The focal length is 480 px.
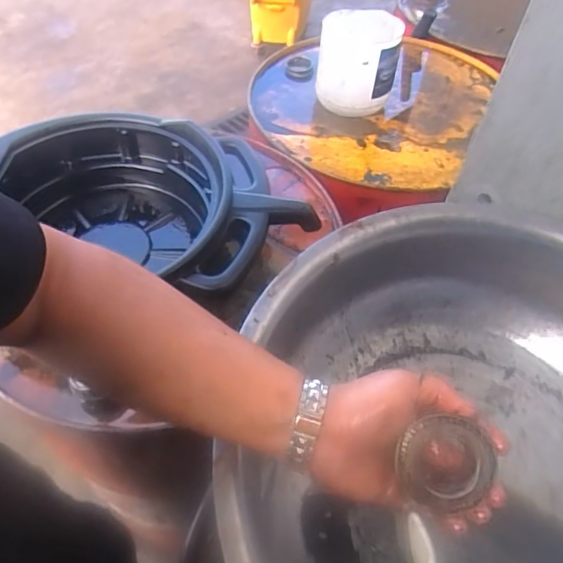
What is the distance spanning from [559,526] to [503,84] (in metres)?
0.458

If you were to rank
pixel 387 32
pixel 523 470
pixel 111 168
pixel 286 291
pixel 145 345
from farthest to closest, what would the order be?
1. pixel 387 32
2. pixel 111 168
3. pixel 523 470
4. pixel 286 291
5. pixel 145 345

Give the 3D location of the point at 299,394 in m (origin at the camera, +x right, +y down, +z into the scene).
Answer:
(0.012, 0.082, 0.363)

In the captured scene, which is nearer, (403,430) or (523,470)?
(403,430)

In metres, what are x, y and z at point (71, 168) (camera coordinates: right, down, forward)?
(-0.353, -0.189, 0.770)

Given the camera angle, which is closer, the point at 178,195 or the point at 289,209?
the point at 289,209

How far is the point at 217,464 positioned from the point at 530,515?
34.3cm

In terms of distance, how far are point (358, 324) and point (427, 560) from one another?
0.322m

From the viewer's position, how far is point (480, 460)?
14.48 inches

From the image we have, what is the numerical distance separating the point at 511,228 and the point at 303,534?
390 millimetres

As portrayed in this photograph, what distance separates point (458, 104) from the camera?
3.247ft

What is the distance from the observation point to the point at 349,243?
53.1 centimetres

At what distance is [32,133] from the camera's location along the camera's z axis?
674mm

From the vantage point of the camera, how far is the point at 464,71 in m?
1.074

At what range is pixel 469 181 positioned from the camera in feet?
1.993

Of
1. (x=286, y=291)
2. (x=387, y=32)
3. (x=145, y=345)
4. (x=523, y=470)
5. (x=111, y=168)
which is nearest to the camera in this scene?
(x=145, y=345)

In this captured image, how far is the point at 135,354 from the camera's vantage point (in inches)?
13.83

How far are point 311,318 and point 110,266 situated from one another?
267 millimetres

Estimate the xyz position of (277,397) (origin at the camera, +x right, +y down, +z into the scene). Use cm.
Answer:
(-0.4, 8.4, 36.0)

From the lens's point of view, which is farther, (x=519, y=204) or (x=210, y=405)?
(x=519, y=204)

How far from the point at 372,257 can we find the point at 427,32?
85.3cm

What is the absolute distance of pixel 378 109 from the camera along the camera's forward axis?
3.156 feet

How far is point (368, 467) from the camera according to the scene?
0.360m
